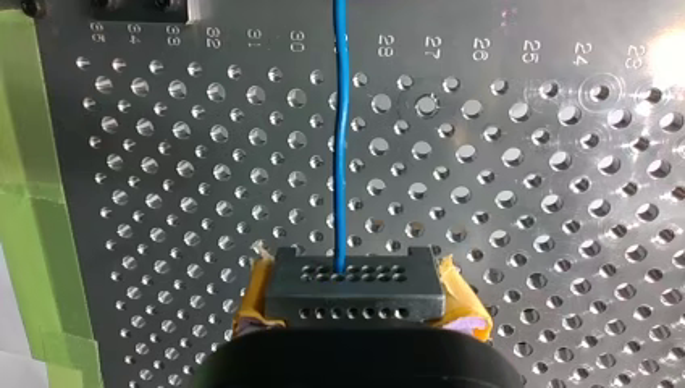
What's the distance from my viewpoint to the perforated metal tabletop at (525, 201)?
Answer:
22.4 cm.
Depth of pixel (310, 109) from the viewer?
Answer:
22.8 cm.
So how far away from us is pixel (380, 185) in this picture?
Answer:
23.8 cm.
Let me know the depth of pixel (470, 277).
Answer:
24.3 cm.
Let me know the depth of pixel (608, 89).
Answer:
20.1 cm.
Estimate the distance that separates the perforated metal tabletop at (525, 201) and pixel (470, 277).
Answer:
4.7 cm.
